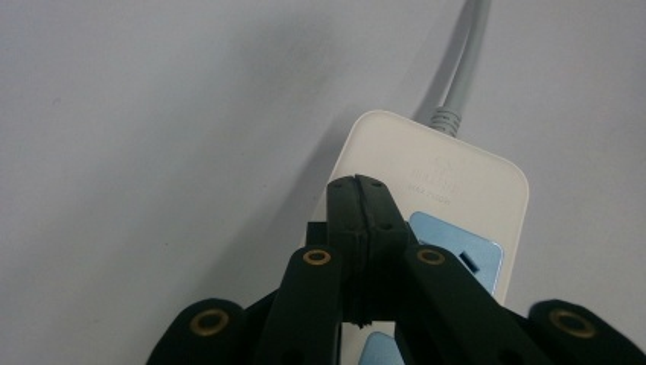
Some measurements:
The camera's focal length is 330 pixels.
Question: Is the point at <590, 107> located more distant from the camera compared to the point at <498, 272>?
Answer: yes

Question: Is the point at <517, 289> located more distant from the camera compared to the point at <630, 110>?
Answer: no

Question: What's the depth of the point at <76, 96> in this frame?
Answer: about 15.3 centimeters

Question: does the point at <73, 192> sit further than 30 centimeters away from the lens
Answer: no

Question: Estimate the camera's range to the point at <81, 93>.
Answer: about 15.3 centimeters

